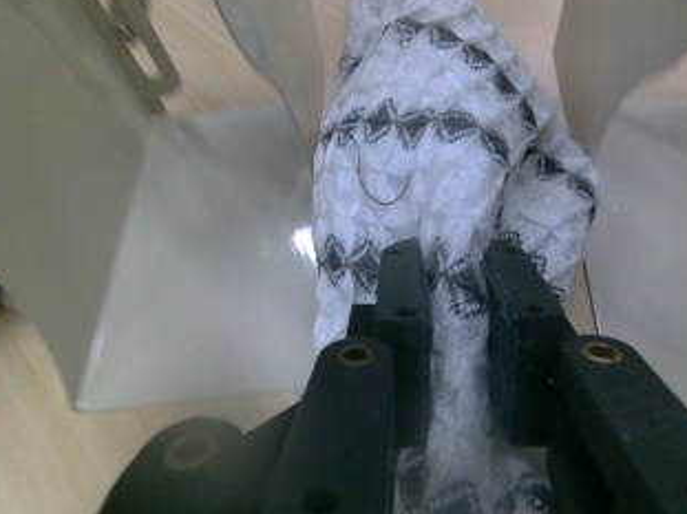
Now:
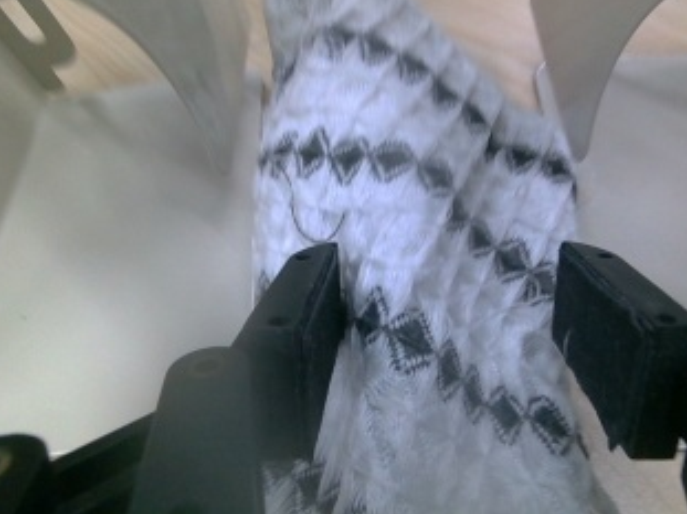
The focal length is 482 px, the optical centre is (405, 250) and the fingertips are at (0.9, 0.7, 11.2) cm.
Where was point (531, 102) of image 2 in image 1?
[564, 127]
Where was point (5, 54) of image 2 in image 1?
[128, 86]
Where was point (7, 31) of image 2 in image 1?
[132, 69]
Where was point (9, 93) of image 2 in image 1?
[129, 117]
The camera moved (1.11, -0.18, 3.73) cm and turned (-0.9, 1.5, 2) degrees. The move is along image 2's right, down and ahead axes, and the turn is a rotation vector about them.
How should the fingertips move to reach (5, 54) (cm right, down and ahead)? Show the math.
Same point in image 1: (128, 86)
Lens distortion: small
With the camera's turn undone = (128, 86) rotated by (0.9, -1.5, -2) degrees = (104, 85)
Disparity in x = 104 − 5 = 99 px
Pixels from centre = 104 − 405 = -301 px
Depth = (focal length × move right − pixels from centre × move ahead) ÷ disparity = (482 × 1.11 − (-301) × 3.73) ÷ 99 = (535.02 − (-1122.73)) ÷ 99 = 1657.75 ÷ 99 = 16.7 cm
Right of the camera ≈ -14.0 cm
Down from the camera ≈ -6.9 cm
From the fingertips = (right, down, depth) − fingertips = (-14.0, -6.9, 16.7) − (0.9, 0.7, 11.2) = (-14.9, -7.6, 5.5) cm
Would the fingertips close on that exact spot? no
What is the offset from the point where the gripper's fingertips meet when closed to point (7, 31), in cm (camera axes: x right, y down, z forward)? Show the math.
Same point in image 1: (132, 69)
Lens distortion: small
With the camera's turn undone = (132, 69) rotated by (0.9, -1.5, -2) degrees = (107, 67)
Disparity in x = 107 − 7 = 100 px
Pixels from centre = 107 − 405 = -298 px
Depth = (focal length × move right − pixels from centre × move ahead) ÷ disparity = (482 × 1.11 − (-298) × 3.73) ÷ 100 = (535.02 − (-1111.54)) ÷ 100 = 1646.56 ÷ 100 = 16.5 cm
Right of the camera ≈ -13.8 cm
Down from the camera ≈ -7.5 cm
From the fingertips = (right, down, depth) − fingertips = (-13.8, -7.5, 16.5) − (0.9, 0.7, 11.2) = (-14.7, -8.2, 5.3) cm
Would the fingertips close on that exact spot? no
